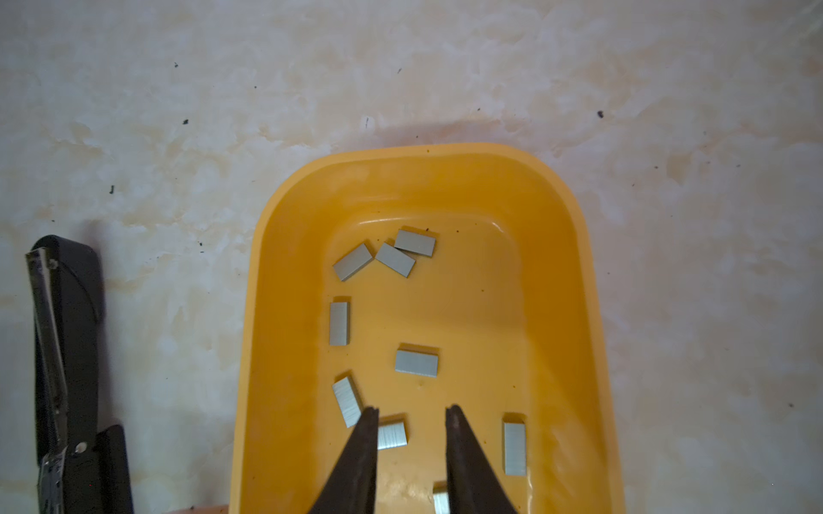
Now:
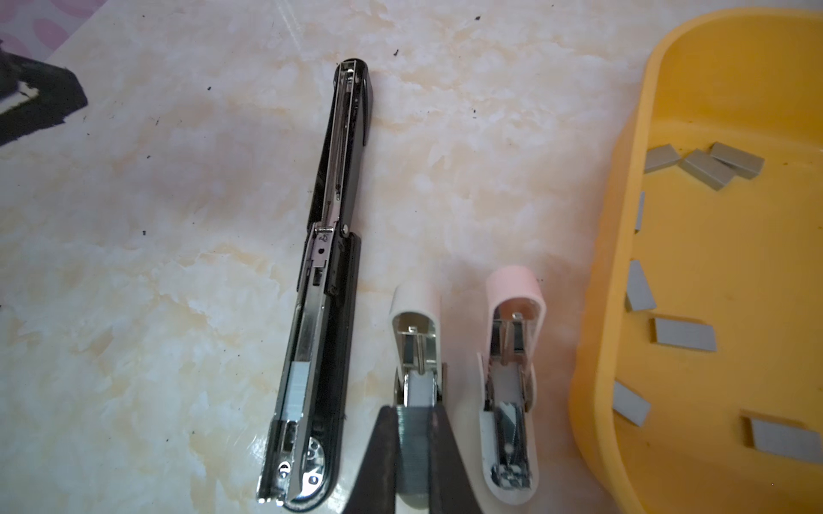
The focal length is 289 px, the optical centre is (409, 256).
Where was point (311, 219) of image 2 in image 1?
[40, 451]
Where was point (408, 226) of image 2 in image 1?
[163, 397]
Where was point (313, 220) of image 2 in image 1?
[42, 452]
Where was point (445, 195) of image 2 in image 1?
[190, 351]
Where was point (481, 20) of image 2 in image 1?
[189, 124]
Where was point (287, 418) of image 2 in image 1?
out of view
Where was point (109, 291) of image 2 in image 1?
out of view
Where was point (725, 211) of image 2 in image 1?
[414, 297]
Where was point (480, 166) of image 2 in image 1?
[216, 308]
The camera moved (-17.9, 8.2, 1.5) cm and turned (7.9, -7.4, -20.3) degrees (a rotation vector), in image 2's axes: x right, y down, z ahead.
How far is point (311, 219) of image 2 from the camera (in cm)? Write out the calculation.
In image 1: (40, 451)
Lens distortion: small, but non-square pixels can throw off triangulation
Depth: about 18.8 cm
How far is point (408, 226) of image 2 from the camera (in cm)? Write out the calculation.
In image 1: (163, 397)
Lens distortion: small, but non-square pixels can throw off triangulation
Depth: about 20.7 cm
